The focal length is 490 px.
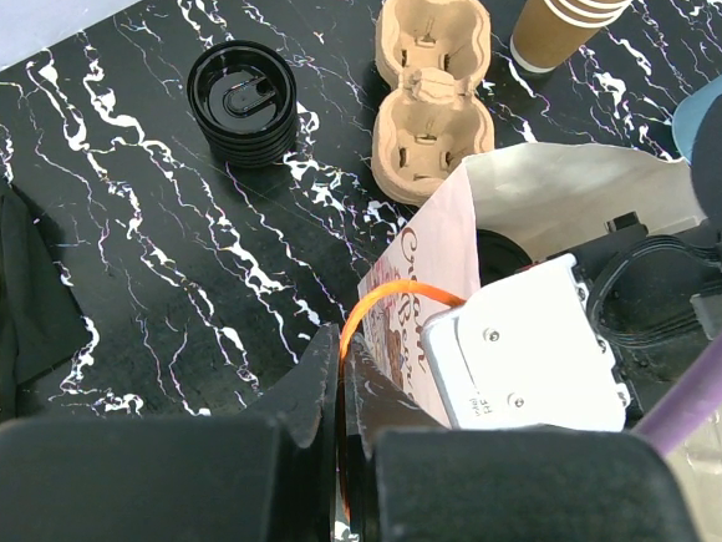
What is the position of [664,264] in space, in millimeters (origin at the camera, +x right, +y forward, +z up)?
(110, 177, 2)

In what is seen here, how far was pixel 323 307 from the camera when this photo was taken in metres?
0.455

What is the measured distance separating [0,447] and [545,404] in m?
0.137

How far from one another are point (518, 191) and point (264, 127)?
22.9 centimetres

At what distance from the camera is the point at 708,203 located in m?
0.112

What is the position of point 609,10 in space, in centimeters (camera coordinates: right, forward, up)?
(22.1, 43.6, 23.1)

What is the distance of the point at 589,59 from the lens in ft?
1.830

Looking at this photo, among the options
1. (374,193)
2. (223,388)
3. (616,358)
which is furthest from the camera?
(374,193)

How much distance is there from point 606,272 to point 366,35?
43.2cm

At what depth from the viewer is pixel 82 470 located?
3.1 cm

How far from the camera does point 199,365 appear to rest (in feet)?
1.405

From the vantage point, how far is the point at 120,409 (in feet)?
1.348

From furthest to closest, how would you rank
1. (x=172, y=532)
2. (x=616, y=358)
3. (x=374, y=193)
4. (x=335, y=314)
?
(x=374, y=193), (x=335, y=314), (x=616, y=358), (x=172, y=532)

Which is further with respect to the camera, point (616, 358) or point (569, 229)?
point (569, 229)

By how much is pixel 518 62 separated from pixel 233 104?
1.056ft

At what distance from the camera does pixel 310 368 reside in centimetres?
10.8

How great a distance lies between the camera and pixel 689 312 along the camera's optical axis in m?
0.168

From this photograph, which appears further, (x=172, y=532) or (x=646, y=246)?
(x=646, y=246)

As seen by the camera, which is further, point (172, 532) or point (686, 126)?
point (686, 126)

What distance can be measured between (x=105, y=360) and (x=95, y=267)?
8.5 centimetres

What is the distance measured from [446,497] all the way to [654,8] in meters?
0.732

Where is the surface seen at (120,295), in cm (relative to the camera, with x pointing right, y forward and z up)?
(-21.7, 43.1, -2.3)

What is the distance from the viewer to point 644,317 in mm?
179
